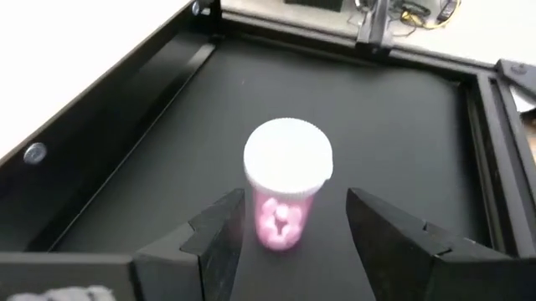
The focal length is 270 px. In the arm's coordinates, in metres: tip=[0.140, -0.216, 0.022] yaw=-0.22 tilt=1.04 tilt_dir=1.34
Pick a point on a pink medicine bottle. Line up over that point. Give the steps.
Pink medicine bottle: at (286, 194)
Going straight down, the gripper lands at: (295, 197)
Offset right in the image: about -0.006 m
Offset up in the image: about -0.014 m
Image right, in the arm's axes = (cos(yaw), sin(yaw)) = (cos(-0.22), sin(-0.22)) = (0.976, -0.218)
Image up, in the arm's axes = (-sin(yaw), cos(yaw)) = (0.218, 0.976)
Move = offset right * image right + offset up * image up = -0.006 * (0.976, -0.218) + (-0.014) * (0.218, 0.976) = (-0.009, -0.012) m
Target = tip + move = (0.140, -0.216) + (-0.009, -0.012) = (0.131, -0.228) m
Distance to move = sqrt((-0.009)^2 + (-0.012)^2) = 0.015 m
Lined up before moving (within 0.02 m)? 0.015 < 0.02, so yes
